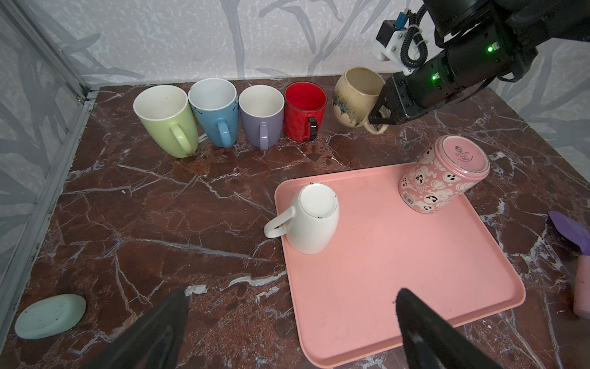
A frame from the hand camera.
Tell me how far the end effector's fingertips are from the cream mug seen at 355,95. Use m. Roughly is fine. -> 0.37 m
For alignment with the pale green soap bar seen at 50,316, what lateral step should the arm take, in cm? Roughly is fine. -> left: 29 cm
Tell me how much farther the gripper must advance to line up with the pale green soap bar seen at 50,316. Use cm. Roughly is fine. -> 9 cm
